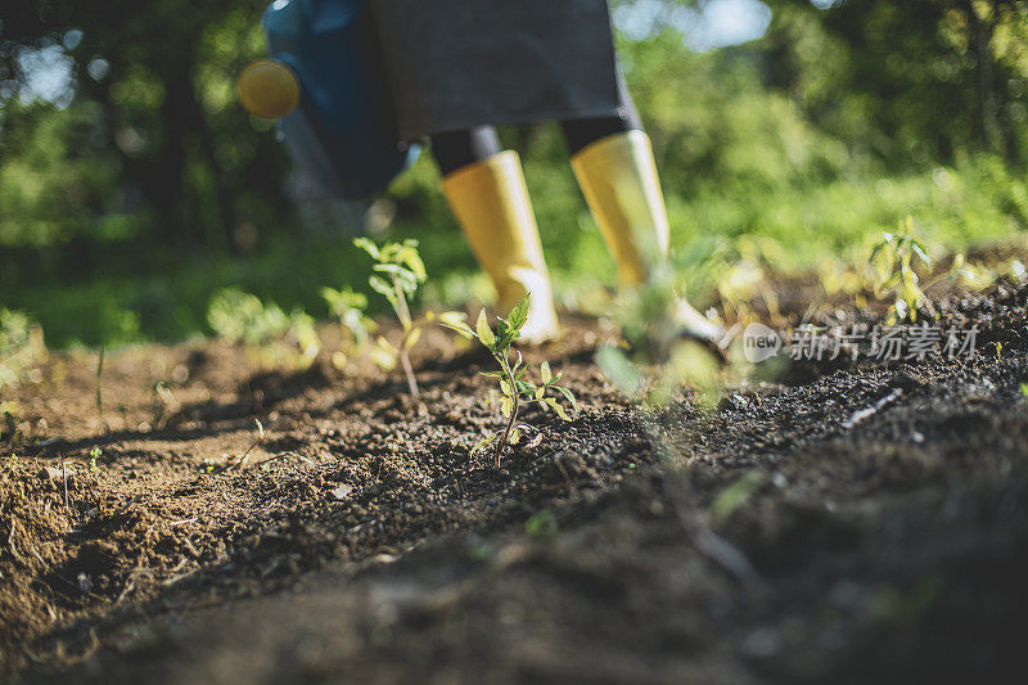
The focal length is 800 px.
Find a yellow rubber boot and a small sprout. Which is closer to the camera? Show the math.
Yellow rubber boot: pixel (632, 213), depth ≈ 125.7 cm
Small sprout: pixel (514, 377), depth ≈ 95.8 cm
Compare the depths: 95.8 < 125.7
Closer: small sprout
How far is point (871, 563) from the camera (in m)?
0.644
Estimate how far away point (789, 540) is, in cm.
68.9
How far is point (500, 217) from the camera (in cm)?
132.9
